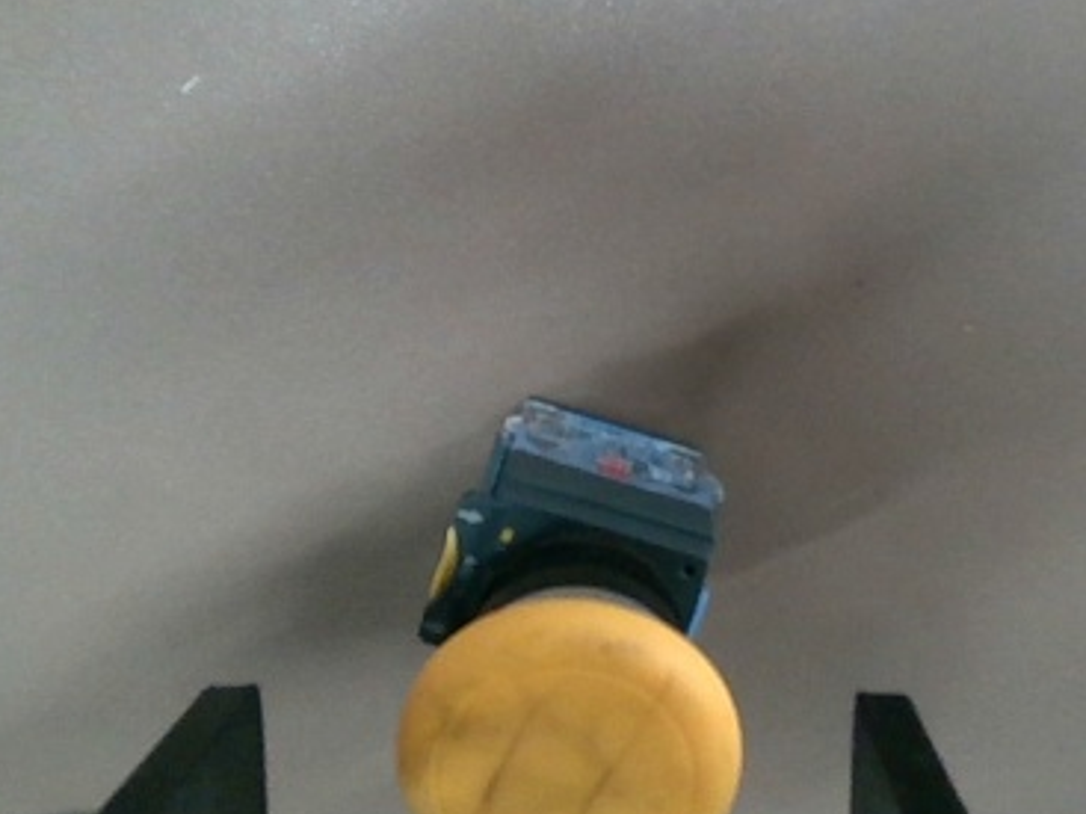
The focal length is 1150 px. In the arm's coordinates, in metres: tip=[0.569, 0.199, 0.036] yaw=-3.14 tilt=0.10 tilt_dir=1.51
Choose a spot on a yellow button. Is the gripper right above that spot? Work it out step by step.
Yellow button: pixel (569, 744)
Where the gripper would land: (568, 735)
Offset right in the picture: about 0.003 m
Offset up in the picture: about 0.022 m
Picture right, in the arm's axes = (cos(yaw), sin(yaw)) = (cos(-3.14), sin(-3.14)) = (-1.000, -0.002)
Picture up, in the arm's axes = (-sin(yaw), cos(yaw)) = (0.002, -1.000)
Move = offset right * picture right + offset up * picture up = 0.003 * (-1.000, -0.002) + 0.022 * (0.002, -1.000) = (-0.003, -0.022) m
Target = tip + move = (0.569, 0.199) + (-0.003, -0.022) = (0.566, 0.177) m
Distance to move = sqrt((-0.003)^2 + (-0.022)^2) = 0.022 m
Lined up (within 0.02 m)? 0.022 >= 0.02, so no
